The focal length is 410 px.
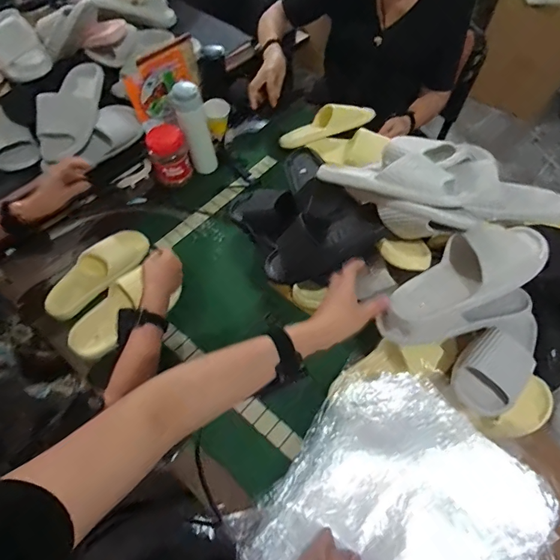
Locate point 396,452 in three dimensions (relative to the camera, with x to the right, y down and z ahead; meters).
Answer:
(0.181, 0.267, 0.637)

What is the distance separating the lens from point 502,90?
208.2cm

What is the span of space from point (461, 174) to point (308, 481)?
56.6cm

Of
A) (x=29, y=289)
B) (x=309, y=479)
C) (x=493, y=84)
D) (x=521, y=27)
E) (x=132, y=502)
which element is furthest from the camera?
(x=493, y=84)

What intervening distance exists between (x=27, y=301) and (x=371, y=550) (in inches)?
31.49

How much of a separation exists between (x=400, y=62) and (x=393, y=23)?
0.113 m

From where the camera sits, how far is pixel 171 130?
0.962 metres

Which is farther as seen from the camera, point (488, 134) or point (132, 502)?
point (488, 134)

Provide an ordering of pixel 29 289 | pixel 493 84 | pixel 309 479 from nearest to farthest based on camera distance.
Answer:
pixel 309 479 → pixel 29 289 → pixel 493 84

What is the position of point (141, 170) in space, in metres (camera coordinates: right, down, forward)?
(-0.323, -0.255, 0.961)

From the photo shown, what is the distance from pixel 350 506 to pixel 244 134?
0.923 metres

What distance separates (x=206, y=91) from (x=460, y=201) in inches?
30.26

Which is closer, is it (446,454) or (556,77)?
(446,454)

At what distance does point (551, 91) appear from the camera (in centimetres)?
200.1

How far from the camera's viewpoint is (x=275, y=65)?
3.397 feet

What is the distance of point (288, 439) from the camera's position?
72.1 cm

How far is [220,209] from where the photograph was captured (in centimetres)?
98.8

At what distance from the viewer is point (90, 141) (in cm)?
94.0

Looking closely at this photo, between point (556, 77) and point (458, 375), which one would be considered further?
point (556, 77)

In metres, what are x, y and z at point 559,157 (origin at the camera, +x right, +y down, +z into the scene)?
(1.277, -0.557, 1.879)

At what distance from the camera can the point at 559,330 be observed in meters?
0.750

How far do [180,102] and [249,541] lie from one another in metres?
0.846

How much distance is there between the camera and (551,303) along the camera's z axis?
2.478 ft
